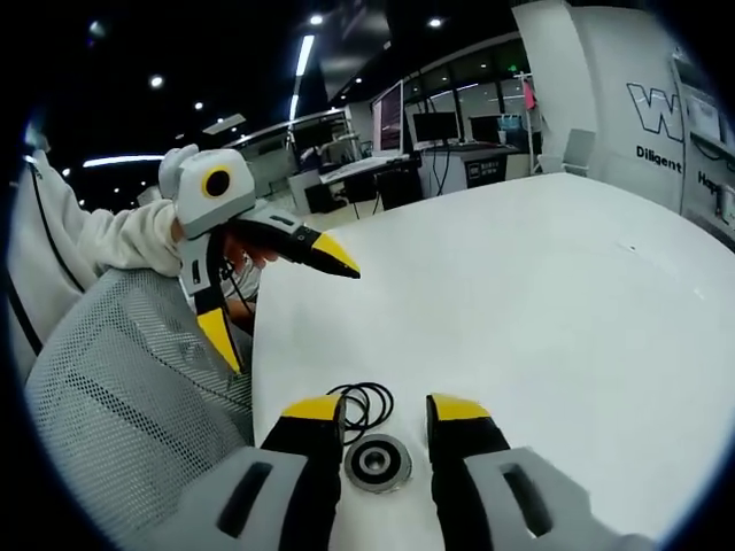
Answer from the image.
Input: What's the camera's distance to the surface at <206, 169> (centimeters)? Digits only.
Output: 14.0
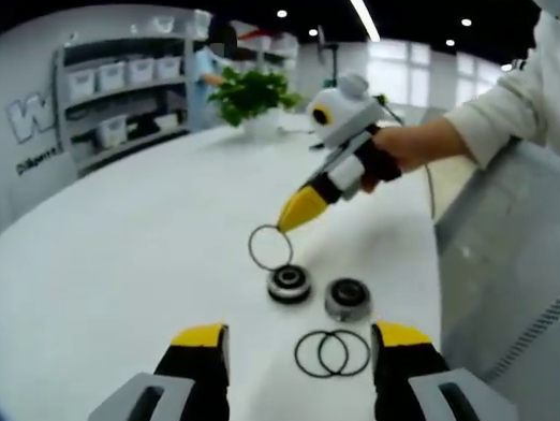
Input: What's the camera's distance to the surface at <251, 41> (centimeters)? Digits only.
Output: 290.6
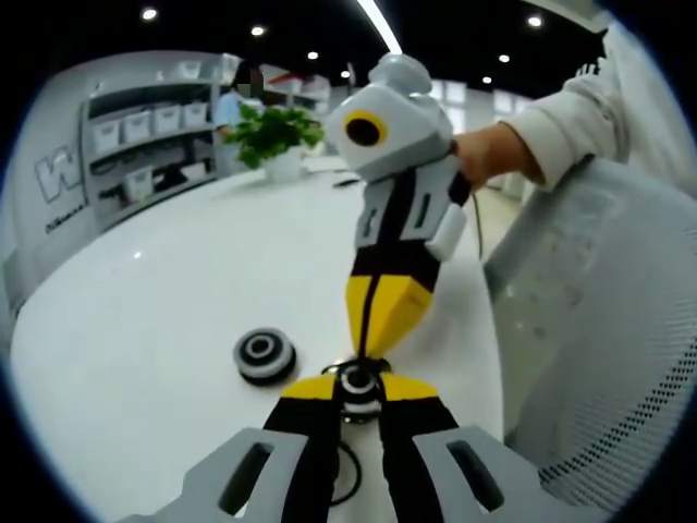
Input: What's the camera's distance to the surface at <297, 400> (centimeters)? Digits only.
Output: 7.8
